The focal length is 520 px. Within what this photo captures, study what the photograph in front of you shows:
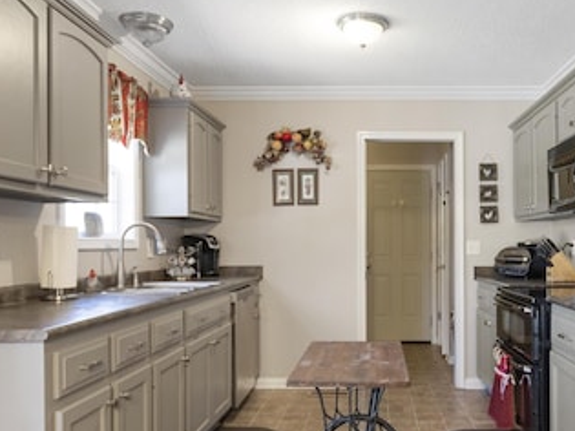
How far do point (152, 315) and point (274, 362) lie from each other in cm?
217

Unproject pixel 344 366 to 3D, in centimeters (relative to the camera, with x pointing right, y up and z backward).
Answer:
(21, -55, -183)

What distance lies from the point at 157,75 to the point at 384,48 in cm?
165

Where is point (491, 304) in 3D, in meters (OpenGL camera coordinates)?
(1.47, -0.63, -3.50)

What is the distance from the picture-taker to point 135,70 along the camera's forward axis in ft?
12.1

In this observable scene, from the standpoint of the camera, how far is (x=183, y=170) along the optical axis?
3.68 meters

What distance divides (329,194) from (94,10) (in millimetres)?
2090

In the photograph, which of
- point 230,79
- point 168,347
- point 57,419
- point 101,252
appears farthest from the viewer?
point 230,79

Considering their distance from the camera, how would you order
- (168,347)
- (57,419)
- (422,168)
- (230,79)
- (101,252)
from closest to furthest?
(57,419) < (168,347) < (101,252) < (230,79) < (422,168)

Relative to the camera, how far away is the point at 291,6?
2.92 m

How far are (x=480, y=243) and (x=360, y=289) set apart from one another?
3.53 feet

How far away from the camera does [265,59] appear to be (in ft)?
12.2

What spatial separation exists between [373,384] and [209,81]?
128 inches

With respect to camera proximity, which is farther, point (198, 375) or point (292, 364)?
point (292, 364)

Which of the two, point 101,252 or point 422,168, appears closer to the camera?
point 101,252

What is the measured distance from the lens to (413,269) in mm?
6275

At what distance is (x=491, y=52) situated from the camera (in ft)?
11.2

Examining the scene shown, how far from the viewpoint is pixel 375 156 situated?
248 inches

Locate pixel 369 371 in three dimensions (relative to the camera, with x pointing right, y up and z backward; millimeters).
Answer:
(289, -540, -1731)

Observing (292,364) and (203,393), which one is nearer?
(203,393)

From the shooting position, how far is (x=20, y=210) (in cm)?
252

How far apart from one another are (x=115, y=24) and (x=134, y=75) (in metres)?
0.43

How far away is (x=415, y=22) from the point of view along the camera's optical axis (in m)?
3.04
